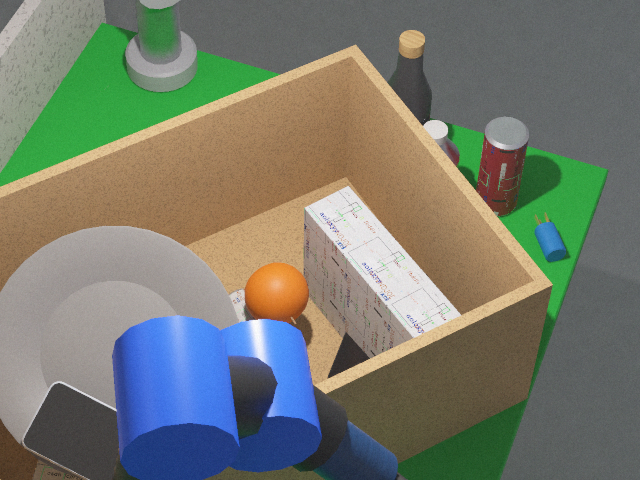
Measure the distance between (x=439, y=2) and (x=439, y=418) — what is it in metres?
1.632

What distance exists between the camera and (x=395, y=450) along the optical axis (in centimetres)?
170.9

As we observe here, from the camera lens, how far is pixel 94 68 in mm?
2104

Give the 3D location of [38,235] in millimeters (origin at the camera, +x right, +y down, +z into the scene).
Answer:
(-316, -5, 1757)

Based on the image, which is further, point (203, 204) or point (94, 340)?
point (203, 204)

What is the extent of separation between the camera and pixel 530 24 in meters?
3.153

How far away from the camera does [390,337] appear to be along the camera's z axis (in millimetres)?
1705

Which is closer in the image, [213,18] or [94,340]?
[94,340]

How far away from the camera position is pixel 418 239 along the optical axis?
1857 millimetres

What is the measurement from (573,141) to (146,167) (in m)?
1.374

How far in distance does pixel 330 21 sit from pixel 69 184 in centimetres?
150.6

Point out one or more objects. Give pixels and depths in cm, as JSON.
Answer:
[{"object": "charger", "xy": [549, 240], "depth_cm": 190.3}]

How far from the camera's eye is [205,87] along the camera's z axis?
82.10 inches

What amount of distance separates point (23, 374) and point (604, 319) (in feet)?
4.413

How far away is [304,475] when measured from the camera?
1.637 m

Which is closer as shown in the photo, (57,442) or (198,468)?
(198,468)

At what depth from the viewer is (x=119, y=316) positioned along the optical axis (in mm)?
1652

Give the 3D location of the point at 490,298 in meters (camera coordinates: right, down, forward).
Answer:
(0.190, 0.065, 1.739)
